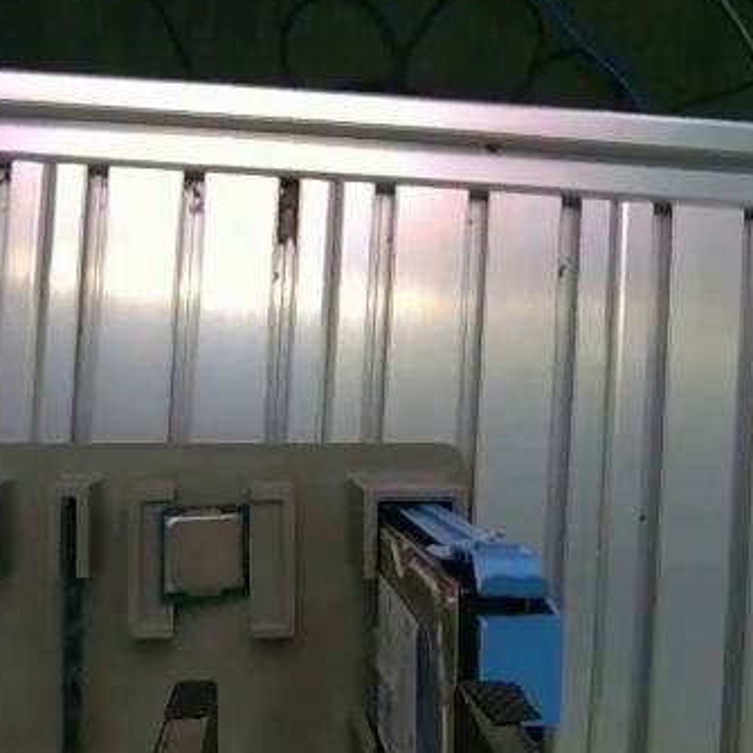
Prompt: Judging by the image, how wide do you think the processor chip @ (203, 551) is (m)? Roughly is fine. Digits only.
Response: 0.03

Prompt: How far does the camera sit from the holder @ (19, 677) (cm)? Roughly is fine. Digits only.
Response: 35

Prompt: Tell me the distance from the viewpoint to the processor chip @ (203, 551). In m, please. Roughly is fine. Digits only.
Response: 0.35

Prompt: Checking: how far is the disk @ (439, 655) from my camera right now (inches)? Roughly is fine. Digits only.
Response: 9

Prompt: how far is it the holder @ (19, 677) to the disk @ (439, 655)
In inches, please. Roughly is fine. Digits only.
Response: 8

